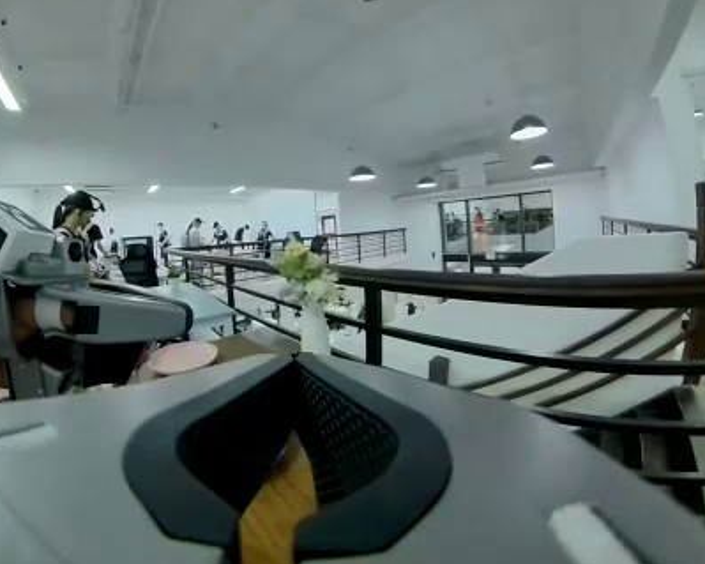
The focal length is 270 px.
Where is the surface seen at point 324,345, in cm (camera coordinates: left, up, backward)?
(8.5, -20.1, -84.4)

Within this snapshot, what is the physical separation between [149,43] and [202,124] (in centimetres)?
201.5

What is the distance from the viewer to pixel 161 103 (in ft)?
9.861

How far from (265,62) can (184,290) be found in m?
3.166

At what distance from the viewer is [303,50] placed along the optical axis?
2583 millimetres

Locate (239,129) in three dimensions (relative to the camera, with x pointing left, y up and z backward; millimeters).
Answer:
(1990, 2714, -3972)

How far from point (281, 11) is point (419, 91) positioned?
2.695m

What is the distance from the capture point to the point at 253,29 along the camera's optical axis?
2.050 m

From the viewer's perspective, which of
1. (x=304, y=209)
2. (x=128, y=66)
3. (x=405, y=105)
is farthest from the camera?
(x=304, y=209)

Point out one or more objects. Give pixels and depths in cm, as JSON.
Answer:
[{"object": "pink plate", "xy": [177, 358], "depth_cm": 86.1}]

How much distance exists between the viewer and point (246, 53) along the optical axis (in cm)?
244.2

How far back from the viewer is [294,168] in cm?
500.4

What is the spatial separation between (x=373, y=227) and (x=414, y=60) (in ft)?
14.019

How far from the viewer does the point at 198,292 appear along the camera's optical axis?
188.8cm

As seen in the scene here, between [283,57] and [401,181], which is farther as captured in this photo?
[401,181]

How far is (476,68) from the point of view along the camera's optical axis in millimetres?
3160

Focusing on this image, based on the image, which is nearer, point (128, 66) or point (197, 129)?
point (128, 66)

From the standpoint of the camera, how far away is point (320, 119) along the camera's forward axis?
4482 mm
